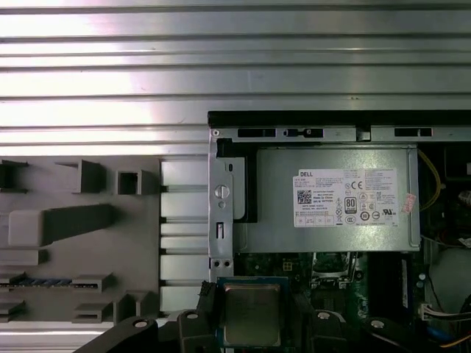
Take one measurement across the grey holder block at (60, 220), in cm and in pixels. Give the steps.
Real size ~ 2.7 cm
Opposite edges: (60, 208), (62, 239)
Size in pixels = sqrt((62 - 60)**2 + (239 - 208)**2) = 31 px
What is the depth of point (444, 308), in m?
0.363
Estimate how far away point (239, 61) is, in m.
0.383
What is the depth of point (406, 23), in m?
0.383
